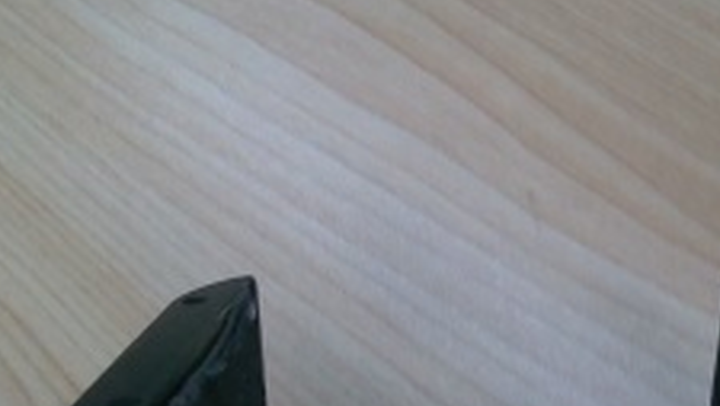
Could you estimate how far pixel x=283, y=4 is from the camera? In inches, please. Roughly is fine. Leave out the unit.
7
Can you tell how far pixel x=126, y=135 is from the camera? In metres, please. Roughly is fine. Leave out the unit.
0.15
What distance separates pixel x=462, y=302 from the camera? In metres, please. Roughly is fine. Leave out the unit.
0.13
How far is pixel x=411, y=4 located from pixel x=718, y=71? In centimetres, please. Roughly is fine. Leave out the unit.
8
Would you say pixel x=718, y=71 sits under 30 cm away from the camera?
Yes.
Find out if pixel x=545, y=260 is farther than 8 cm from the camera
Yes.
